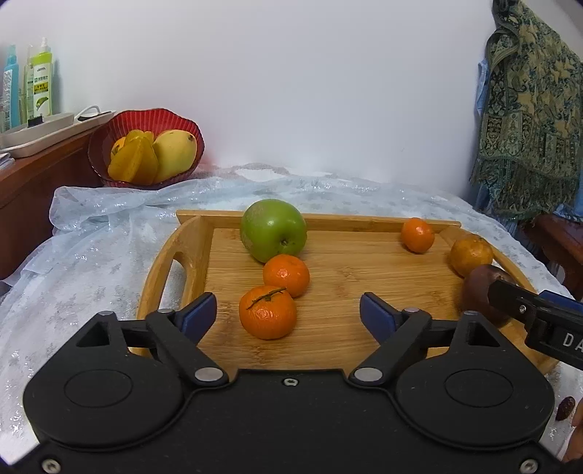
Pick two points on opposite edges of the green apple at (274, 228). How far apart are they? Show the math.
Actual size: about 5.7 cm
Opposite edges: (240, 236), (305, 221)
Size in the image = sqrt((305 - 240)^2 + (236 - 221)^2) = 67 px
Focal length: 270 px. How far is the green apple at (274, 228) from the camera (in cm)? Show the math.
Depth = focal length * actual size / size in the image = 270 * 5.7 / 67 = 23.0 cm
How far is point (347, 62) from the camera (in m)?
0.51
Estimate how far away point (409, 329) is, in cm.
8.3
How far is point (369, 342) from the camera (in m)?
0.18
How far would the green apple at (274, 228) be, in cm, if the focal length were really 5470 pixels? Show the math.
Depth = focal length * actual size / size in the image = 5470 * 5.7 / 67 = 465.4 cm
